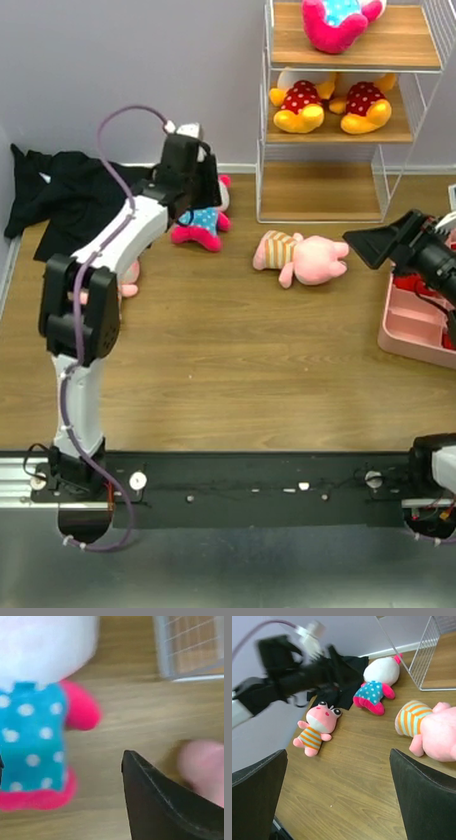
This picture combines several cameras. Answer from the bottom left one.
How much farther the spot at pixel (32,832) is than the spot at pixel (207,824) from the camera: 7.6 inches.
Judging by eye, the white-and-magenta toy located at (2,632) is 7.5 inches from the camera.
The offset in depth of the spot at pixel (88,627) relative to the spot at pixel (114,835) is -2.8 inches.
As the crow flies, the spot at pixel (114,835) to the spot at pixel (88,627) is 6.7 inches.
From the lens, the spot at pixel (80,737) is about 11.0 inches away.
